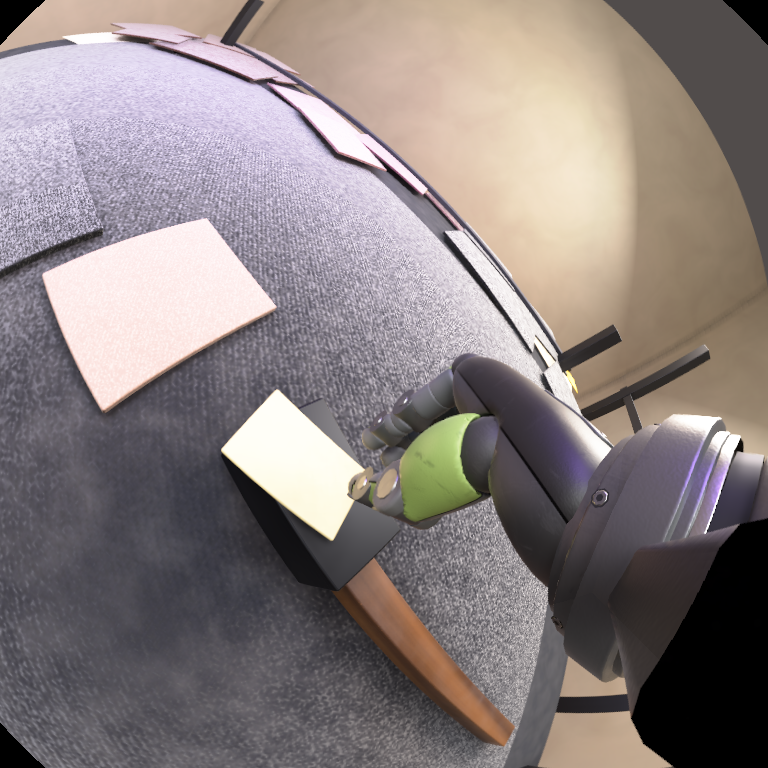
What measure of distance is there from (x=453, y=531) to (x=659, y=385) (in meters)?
1.257

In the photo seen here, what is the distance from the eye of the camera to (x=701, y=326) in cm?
136.0

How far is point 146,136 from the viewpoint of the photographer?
26.0 cm

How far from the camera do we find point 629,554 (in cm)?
3.2

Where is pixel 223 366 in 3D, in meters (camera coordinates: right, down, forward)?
(-0.140, -0.015, 0.244)

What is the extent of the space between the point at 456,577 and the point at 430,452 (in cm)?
30.7

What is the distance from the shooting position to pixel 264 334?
0.287m

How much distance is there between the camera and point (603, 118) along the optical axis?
38.37 inches

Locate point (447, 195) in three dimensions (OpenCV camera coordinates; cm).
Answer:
(40.1, -119.2, 167.3)

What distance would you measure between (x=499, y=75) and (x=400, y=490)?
85.58 inches

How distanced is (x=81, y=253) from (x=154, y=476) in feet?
0.737

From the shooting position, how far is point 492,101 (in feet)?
3.900

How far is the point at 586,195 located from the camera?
1.326 meters

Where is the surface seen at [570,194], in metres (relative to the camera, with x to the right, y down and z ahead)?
(1.118, -1.136, 1.368)

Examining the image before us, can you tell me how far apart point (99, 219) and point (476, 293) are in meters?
0.798

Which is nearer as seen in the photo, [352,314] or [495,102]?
[352,314]

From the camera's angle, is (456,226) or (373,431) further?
(456,226)

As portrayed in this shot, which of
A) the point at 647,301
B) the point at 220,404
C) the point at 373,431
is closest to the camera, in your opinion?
the point at 373,431

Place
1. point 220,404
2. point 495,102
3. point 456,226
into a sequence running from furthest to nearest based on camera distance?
1. point 495,102
2. point 456,226
3. point 220,404

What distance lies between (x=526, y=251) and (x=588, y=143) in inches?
33.48

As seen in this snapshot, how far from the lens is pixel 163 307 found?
21.4 centimetres

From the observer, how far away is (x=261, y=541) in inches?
7.95

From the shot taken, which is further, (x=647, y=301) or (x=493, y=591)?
(x=647, y=301)
